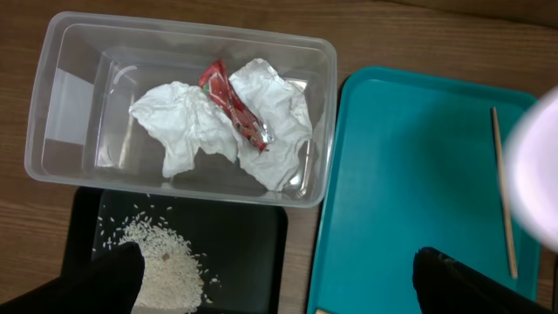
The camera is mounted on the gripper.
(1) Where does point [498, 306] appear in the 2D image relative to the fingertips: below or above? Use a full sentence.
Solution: In the 2D image, point [498, 306] is below the fingertips.
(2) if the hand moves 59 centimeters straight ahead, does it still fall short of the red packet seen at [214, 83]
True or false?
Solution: false
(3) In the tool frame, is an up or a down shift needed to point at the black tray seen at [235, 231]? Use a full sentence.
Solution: In the end effector's frame, pointing straight at the black tray seen at [235, 231] requires the gripper to move down.
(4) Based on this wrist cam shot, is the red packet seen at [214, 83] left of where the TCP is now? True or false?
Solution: true
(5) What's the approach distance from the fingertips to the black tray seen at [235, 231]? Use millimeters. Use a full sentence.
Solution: Measured along the approach axis, the fingertips are short of the black tray seen at [235, 231] by 237 millimeters.
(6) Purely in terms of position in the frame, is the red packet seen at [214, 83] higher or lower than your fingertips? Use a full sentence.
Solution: The red packet seen at [214, 83] is higher in the frame.
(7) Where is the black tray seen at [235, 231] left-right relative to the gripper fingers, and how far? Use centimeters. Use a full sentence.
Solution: Taken left-right from the claw, the black tray seen at [235, 231] is located 6.1 centimeters to the left.
